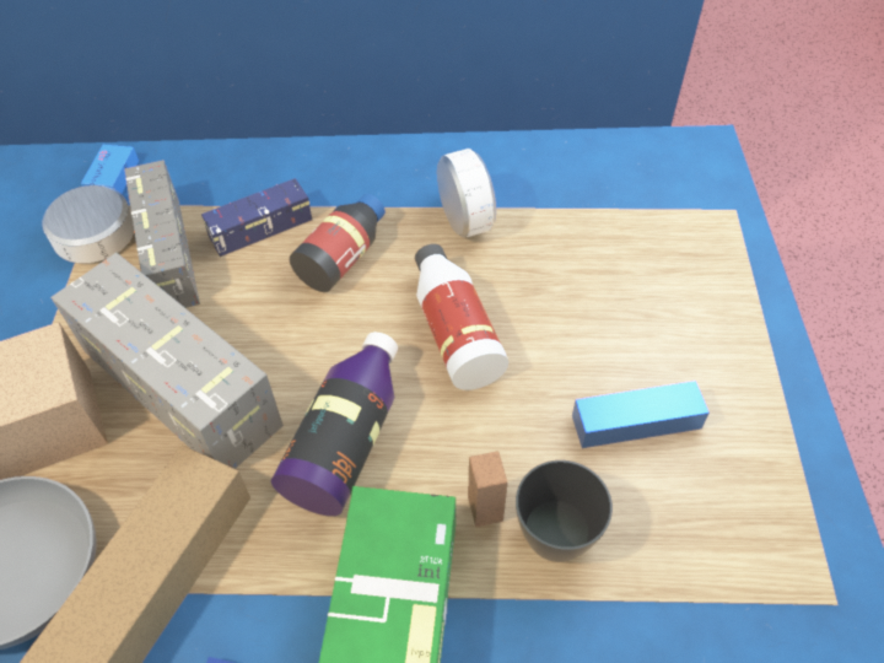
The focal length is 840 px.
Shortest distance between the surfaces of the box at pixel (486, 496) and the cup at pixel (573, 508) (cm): 0.7
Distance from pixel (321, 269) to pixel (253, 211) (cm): 11.2
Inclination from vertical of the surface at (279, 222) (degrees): 0
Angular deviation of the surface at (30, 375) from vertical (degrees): 90
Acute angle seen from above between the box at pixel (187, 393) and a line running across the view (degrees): 41
